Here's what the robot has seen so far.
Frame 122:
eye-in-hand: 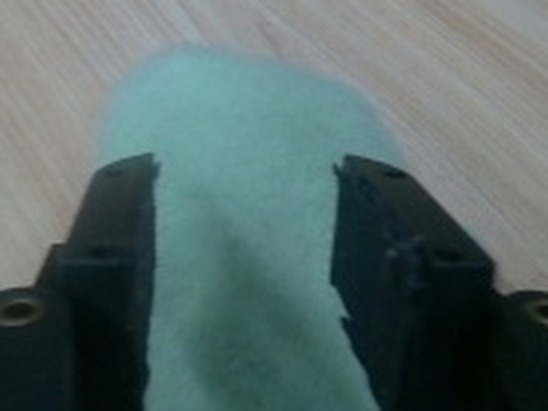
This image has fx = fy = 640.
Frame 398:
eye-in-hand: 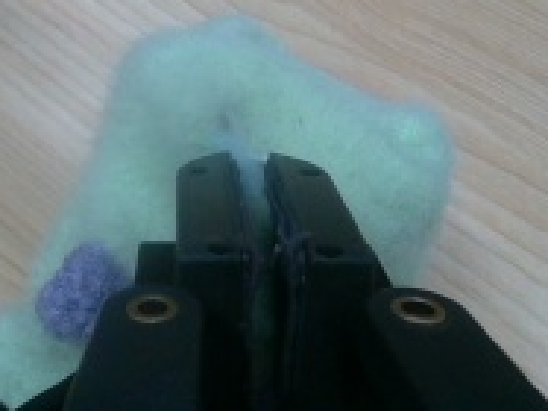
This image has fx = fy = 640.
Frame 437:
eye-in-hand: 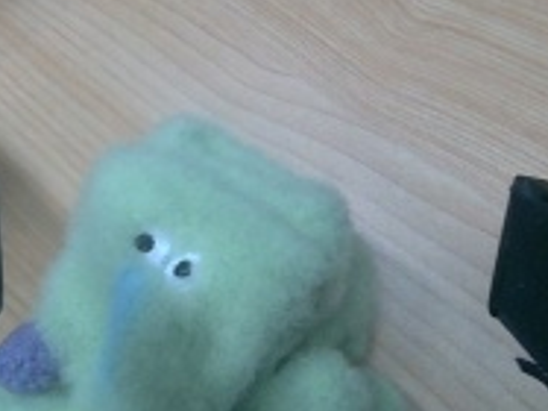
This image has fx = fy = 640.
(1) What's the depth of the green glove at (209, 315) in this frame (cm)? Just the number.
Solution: 13.2
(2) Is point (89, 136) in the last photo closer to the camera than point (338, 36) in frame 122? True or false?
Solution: false
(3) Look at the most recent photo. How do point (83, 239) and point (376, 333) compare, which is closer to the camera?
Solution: point (83, 239)
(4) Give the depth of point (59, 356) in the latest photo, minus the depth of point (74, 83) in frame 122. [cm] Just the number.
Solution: -2.5
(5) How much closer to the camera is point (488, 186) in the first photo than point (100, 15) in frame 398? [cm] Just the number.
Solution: 2.8
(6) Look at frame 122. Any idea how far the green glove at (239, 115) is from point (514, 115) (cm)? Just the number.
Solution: 8.2
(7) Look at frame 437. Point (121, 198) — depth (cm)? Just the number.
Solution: 14.5
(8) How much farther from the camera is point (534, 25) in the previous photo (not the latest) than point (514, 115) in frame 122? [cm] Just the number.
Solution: 4.1
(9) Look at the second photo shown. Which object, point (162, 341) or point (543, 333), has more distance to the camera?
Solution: point (543, 333)
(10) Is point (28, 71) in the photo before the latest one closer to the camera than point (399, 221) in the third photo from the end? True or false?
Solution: false
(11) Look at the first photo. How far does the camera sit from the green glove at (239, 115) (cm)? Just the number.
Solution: 12.7
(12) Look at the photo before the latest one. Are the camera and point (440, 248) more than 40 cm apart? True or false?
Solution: false
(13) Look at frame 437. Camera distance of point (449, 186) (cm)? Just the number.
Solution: 19.8
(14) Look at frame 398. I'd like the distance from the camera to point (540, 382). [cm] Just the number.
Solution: 15.9
